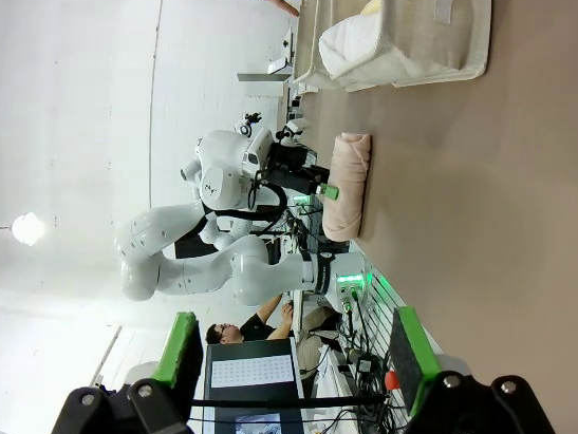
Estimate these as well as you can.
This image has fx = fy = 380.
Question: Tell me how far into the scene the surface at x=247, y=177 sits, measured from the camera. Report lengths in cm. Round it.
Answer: Close to 82cm.

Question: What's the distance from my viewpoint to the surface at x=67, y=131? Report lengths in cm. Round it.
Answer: That's 432cm.

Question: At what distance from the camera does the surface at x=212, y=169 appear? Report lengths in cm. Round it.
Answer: 80cm or so.

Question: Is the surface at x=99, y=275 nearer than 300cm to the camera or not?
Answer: no

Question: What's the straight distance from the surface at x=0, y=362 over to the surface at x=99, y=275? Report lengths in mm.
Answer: That's roughly 2049mm.

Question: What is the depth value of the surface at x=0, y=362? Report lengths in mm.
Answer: Estimated at 2808mm.

